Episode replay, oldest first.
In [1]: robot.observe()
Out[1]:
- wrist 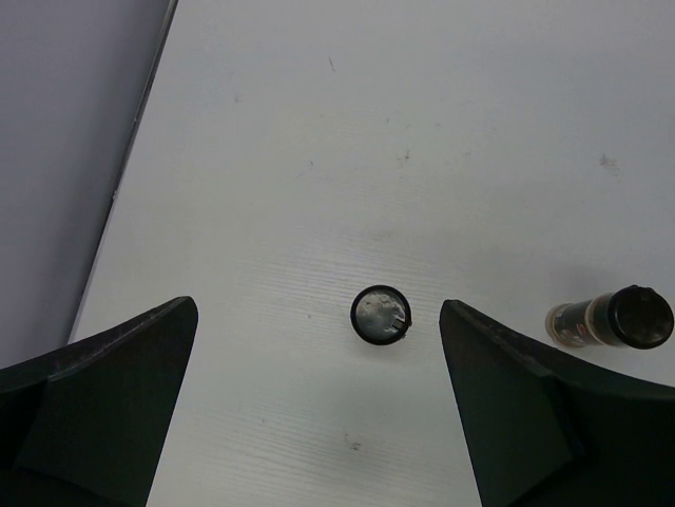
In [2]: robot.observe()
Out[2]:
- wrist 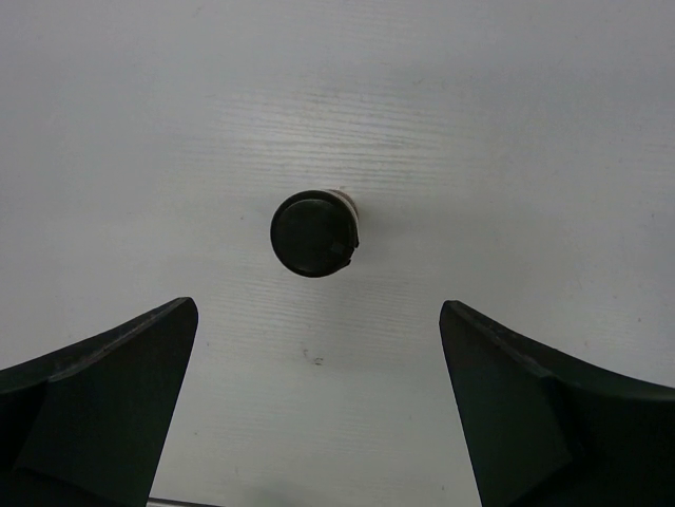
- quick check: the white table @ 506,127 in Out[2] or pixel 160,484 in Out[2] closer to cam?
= white table @ 506,127 in Out[2]
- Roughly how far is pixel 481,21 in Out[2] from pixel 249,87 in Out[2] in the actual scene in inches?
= 6.2
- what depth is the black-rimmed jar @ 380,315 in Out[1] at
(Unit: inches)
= 10.8
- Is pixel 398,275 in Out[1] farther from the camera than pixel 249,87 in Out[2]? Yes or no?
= yes
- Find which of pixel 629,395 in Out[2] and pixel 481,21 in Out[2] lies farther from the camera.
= pixel 481,21 in Out[2]
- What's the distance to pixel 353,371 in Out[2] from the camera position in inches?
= 12.2
